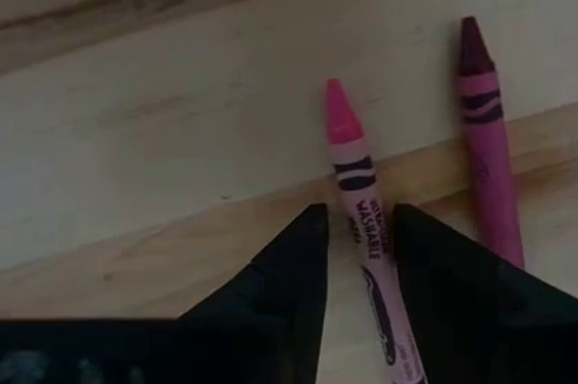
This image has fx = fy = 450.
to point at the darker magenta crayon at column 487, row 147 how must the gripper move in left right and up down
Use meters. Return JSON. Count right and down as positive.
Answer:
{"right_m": 0.025, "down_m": -0.022}
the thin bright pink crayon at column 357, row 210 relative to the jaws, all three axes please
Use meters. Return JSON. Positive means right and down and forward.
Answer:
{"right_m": -0.003, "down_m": -0.007, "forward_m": -0.006}
